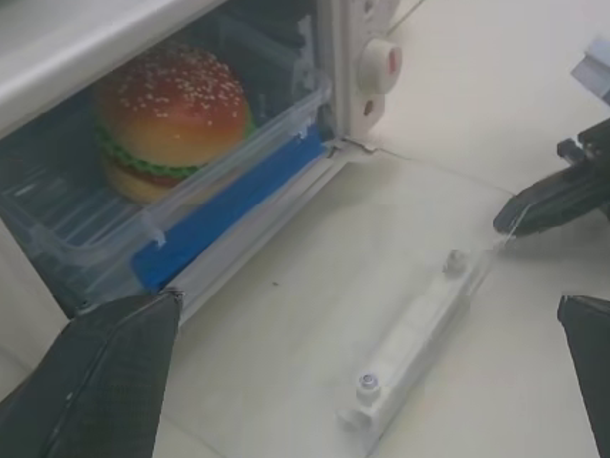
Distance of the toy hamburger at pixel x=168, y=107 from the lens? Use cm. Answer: about 29.8 centimeters
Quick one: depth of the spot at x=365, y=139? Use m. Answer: about 0.408 meters
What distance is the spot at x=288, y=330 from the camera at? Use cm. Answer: about 33.1 centimeters
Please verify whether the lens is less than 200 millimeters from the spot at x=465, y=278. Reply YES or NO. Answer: NO
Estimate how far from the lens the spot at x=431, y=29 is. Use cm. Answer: about 56.8 centimeters
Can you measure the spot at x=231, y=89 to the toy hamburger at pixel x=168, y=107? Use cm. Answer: about 4.0 centimeters
